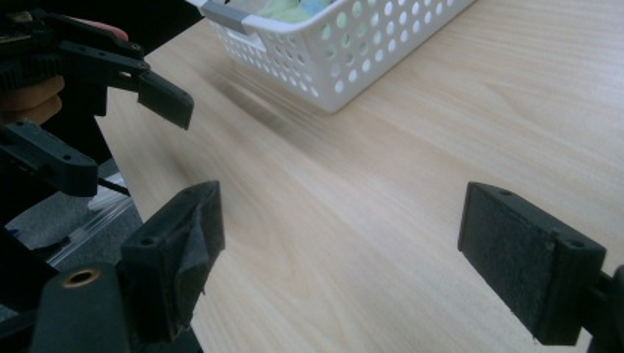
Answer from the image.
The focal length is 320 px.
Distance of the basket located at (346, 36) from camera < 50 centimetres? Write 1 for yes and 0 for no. 1
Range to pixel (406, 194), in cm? Roughly 19.7 centimetres.
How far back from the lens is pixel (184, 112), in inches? Around 8.4 inches.
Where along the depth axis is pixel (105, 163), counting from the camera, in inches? Its depth is about 55.6 inches.
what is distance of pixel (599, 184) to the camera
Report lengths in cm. About 16.5 centimetres from the camera.
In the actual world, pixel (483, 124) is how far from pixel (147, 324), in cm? About 21.8 centimetres apart.
